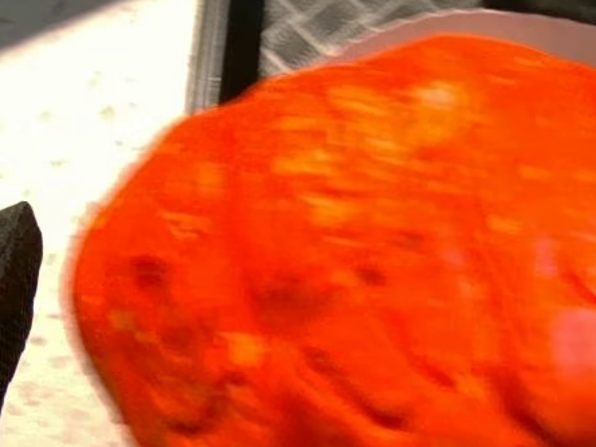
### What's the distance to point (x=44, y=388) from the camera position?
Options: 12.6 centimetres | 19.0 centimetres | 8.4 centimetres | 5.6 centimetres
19.0 centimetres

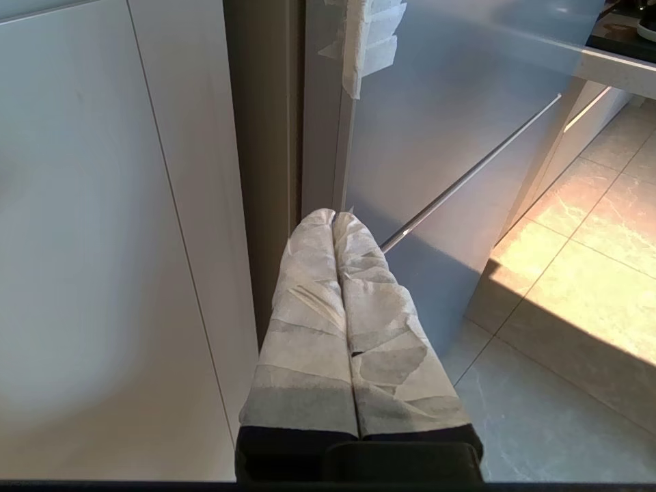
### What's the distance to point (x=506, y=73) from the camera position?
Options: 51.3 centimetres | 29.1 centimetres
51.3 centimetres

